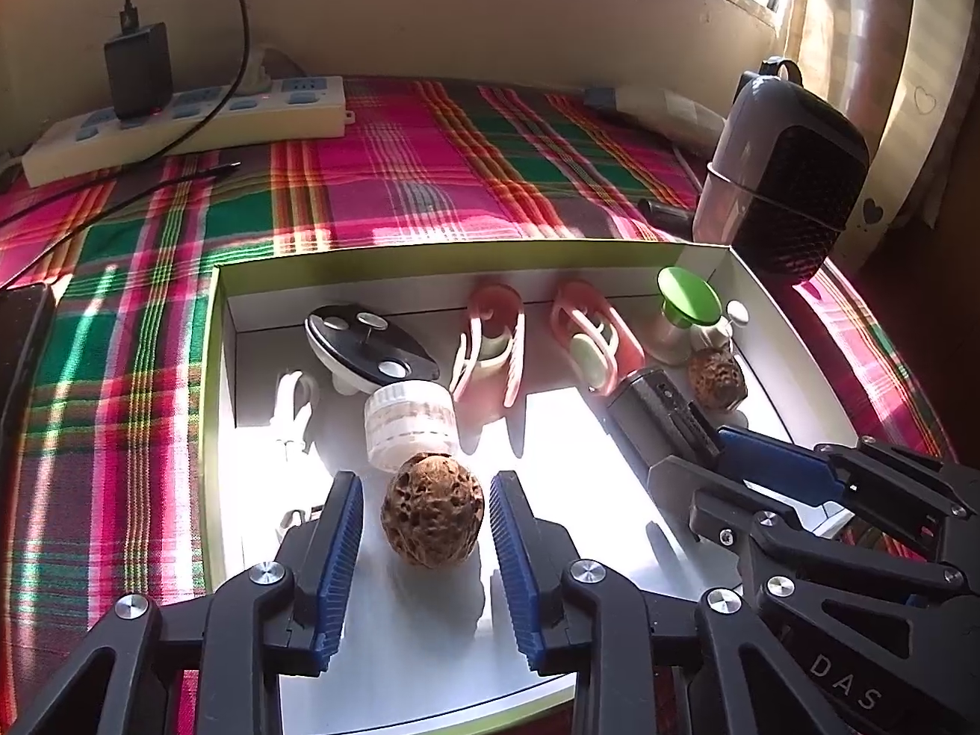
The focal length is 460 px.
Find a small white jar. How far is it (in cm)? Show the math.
Position in the image: (411, 417)
Edges: (365, 434), (456, 417)
Apparent size = √((456 - 365)² + (434 - 417)²) = 93 px
Real size ≈ 2.7 cm
Depth = focal length × real size / apparent size = 460 × 2.7 / 93 = 13.4 cm
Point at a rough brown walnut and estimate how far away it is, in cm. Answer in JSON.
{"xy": [433, 518], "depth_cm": 11.1}
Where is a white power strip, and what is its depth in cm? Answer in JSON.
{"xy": [187, 122], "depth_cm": 24.8}
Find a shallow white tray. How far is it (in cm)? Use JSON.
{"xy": [792, 338], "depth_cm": 16.7}
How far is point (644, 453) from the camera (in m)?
0.151
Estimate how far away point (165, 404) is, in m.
0.148
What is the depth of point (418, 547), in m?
0.112
